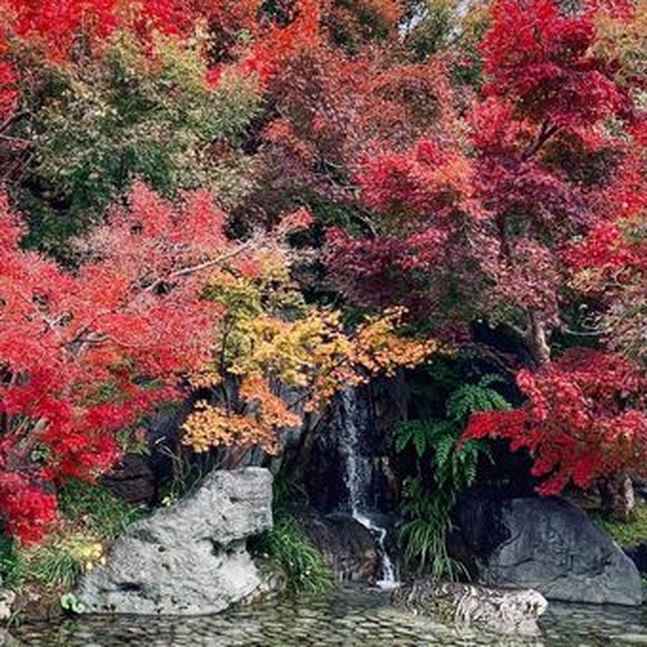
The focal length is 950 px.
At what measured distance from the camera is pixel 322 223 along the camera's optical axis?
1541 cm

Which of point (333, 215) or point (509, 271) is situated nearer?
point (509, 271)

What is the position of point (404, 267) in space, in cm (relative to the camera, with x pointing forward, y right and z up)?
(1264, 109, 76)

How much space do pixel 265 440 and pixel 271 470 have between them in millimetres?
1096

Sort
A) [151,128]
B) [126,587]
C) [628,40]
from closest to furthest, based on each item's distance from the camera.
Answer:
[628,40] → [126,587] → [151,128]

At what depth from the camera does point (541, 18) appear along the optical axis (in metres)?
11.0

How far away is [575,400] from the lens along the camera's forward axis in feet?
37.3

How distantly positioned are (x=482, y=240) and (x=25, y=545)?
6.30m

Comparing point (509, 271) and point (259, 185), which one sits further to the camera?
point (259, 185)

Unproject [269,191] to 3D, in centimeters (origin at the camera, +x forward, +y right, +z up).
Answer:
(1409, -80, 197)

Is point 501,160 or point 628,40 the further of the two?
point 501,160

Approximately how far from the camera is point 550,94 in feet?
37.2

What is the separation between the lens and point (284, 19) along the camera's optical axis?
785 inches

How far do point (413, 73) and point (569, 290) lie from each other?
5579 mm

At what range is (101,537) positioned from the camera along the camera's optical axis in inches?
439

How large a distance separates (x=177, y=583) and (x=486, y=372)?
244 inches

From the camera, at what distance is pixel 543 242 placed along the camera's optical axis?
40.9 ft

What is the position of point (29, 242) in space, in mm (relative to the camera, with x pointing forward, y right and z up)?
(13386, -4089, 1136)

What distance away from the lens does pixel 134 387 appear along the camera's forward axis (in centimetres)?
1005

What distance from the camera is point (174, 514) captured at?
11.0 m

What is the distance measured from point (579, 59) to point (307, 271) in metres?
5.82

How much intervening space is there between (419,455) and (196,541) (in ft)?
12.5

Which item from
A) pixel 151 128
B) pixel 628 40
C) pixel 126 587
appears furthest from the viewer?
pixel 151 128
